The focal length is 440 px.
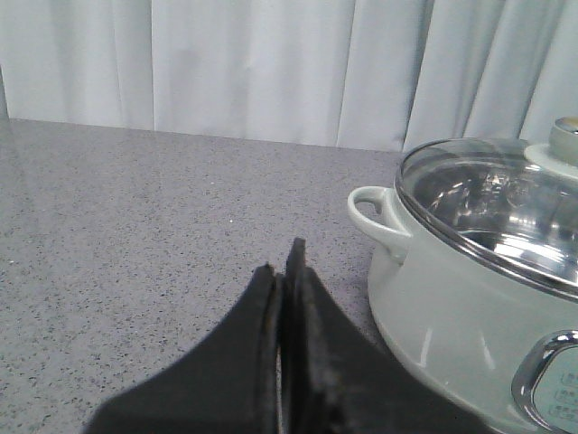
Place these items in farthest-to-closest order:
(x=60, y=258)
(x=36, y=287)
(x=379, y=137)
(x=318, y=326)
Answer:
1. (x=379, y=137)
2. (x=60, y=258)
3. (x=36, y=287)
4. (x=318, y=326)

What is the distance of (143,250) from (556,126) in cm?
38.9

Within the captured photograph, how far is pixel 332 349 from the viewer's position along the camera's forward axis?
77mm

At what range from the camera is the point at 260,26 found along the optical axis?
2.276 ft

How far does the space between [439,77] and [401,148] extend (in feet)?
0.45

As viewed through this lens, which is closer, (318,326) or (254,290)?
(318,326)

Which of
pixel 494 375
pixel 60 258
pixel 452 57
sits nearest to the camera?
pixel 494 375

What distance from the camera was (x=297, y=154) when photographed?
0.74 meters

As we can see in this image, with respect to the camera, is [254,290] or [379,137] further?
[379,137]

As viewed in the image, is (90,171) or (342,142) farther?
(342,142)

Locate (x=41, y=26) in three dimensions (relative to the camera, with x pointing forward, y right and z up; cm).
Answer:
(70.4, -39.0, 26.8)

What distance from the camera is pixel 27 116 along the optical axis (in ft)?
2.57

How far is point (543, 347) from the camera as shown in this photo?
0.25m

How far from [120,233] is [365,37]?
18.27 inches

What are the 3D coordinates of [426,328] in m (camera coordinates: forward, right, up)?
(0.298, 0.092, -0.088)

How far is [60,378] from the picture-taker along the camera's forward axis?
1.064ft

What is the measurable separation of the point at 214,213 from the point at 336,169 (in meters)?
0.23

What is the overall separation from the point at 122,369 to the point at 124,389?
18 mm

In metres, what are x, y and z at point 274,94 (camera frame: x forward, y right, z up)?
(0.748, -0.026, 0.173)

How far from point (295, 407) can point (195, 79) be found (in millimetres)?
711

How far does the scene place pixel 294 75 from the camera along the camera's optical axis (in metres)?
0.73

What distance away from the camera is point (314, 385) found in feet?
0.23

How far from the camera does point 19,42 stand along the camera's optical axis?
28.26 inches
